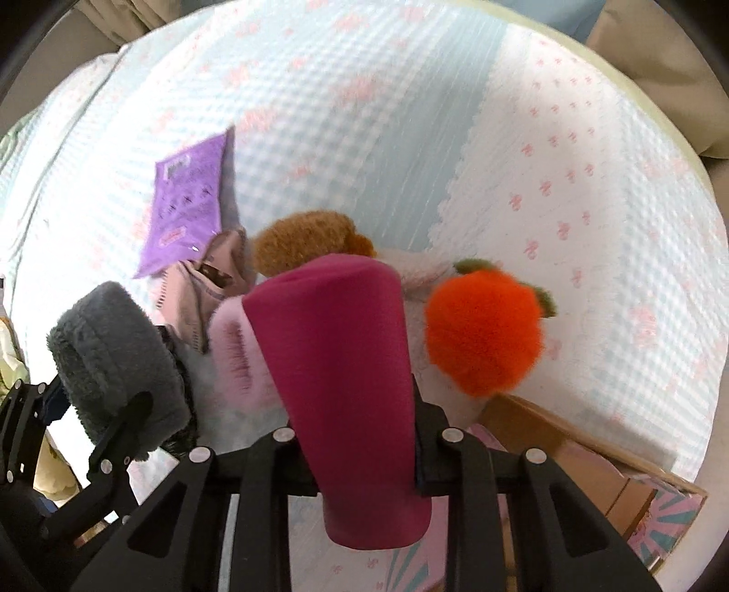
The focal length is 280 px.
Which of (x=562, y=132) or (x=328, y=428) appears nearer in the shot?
(x=328, y=428)

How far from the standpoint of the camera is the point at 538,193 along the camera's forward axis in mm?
220

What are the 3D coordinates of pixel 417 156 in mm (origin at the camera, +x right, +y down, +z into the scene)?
(48, -144, 234)

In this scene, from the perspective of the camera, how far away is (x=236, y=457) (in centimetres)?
7.3

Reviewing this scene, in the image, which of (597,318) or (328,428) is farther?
(597,318)

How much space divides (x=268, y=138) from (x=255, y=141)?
0.02 m

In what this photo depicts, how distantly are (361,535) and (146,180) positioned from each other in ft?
1.45

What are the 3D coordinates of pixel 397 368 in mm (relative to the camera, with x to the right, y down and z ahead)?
(8, 15, 69)

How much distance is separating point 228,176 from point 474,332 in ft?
0.92

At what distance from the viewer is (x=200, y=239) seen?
0.784 ft

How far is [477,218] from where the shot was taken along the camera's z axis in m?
0.23

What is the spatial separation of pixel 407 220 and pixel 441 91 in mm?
173

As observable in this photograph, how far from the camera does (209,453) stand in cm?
6.8

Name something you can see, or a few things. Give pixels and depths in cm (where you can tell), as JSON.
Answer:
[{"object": "pink patterned cloth", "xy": [196, 292]}, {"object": "orange pompom", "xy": [485, 337], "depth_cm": 17.2}, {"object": "magenta soft block", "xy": [346, 364], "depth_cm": 6.3}]

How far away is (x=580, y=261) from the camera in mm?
212

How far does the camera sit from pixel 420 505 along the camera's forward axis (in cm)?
7.7

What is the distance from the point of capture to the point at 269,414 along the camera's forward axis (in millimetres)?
231
